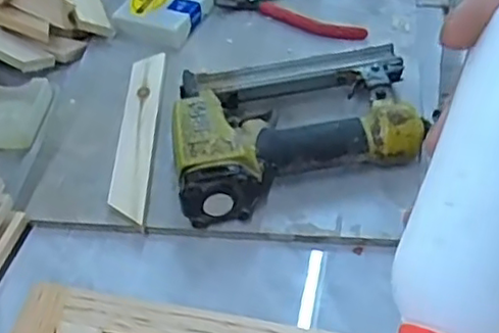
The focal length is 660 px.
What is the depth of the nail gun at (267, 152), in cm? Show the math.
Opposite edges: (173, 156), (427, 123)
Actual size ≈ 18.9 cm
Size in pixels = sqrt((427 - 173)^2 + (156 - 123)^2) = 256 px
Depth = focal length * actual size / size in pixels = 660 * 18.9 / 256 = 48.7 cm
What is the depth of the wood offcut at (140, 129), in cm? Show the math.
Opposite edges: (147, 57), (124, 216)
Actual size ≈ 12.7 cm
Size in pixels = sqrt((147 - 124)^2 + (216 - 57)^2) = 161 px
Depth = focal length * actual size / size in pixels = 660 * 12.7 / 161 = 52.1 cm
